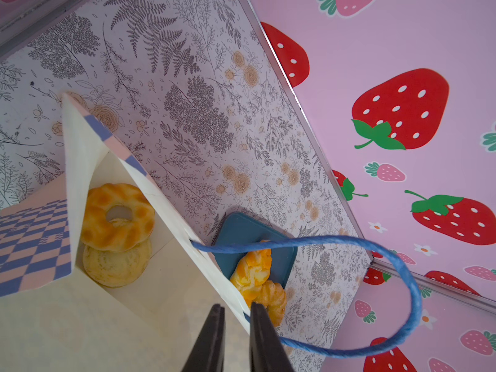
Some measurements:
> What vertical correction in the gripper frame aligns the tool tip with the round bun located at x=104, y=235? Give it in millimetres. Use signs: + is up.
-86
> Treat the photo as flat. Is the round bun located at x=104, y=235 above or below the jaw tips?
above
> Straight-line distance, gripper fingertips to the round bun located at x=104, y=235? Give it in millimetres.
260
